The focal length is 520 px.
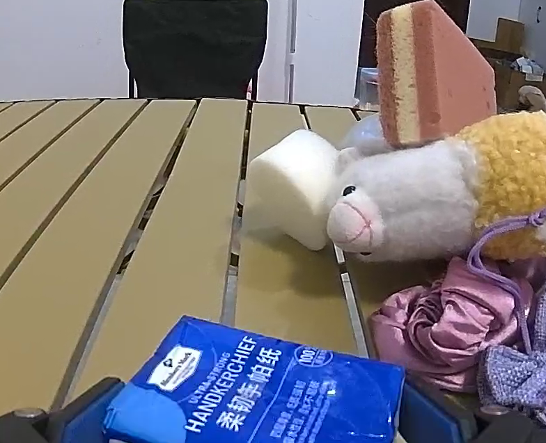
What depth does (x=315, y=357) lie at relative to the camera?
13.9cm

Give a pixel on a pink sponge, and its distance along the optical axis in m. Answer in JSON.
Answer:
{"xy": [434, 79], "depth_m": 0.223}

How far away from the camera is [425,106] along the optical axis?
0.223m

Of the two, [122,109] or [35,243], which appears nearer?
[35,243]

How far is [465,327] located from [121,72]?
1.750 meters

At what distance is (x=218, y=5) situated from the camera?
3.986ft

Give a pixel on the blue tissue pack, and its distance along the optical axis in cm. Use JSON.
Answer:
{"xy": [260, 413], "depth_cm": 12.2}

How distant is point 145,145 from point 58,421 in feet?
1.191

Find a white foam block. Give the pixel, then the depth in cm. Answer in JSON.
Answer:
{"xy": [291, 183], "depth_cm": 25.8}

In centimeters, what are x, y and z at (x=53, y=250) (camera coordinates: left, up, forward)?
(12.2, -1.5, 27.2)

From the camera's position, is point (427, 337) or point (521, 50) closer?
point (427, 337)

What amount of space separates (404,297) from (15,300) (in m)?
0.182

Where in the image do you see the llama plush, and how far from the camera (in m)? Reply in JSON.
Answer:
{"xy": [455, 190], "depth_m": 0.196}

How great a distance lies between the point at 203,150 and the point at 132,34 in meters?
0.932

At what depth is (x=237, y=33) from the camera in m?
1.239

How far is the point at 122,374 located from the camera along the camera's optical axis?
0.628ft

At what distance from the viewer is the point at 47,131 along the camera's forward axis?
0.476 meters

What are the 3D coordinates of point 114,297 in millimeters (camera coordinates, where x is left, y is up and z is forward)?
(75, -36, 238)

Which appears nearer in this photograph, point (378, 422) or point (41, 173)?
point (378, 422)

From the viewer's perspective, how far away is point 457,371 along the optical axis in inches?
7.27

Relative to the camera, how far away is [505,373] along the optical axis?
0.548 feet
